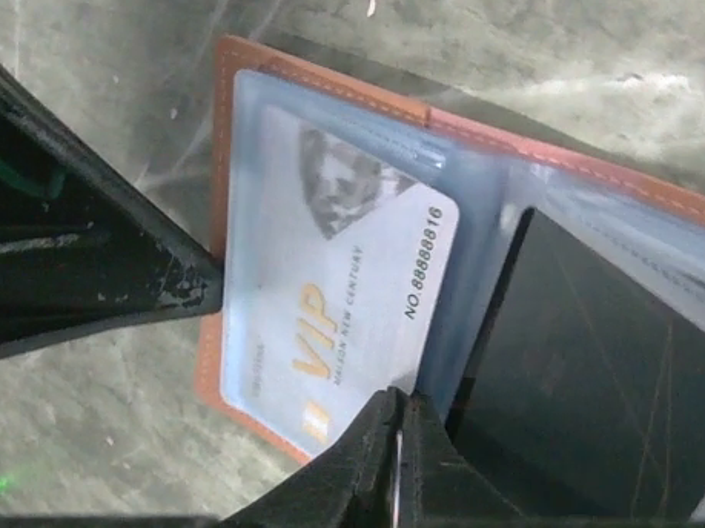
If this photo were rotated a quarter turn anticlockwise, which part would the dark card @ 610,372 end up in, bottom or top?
Top
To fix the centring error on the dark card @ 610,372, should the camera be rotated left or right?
Right
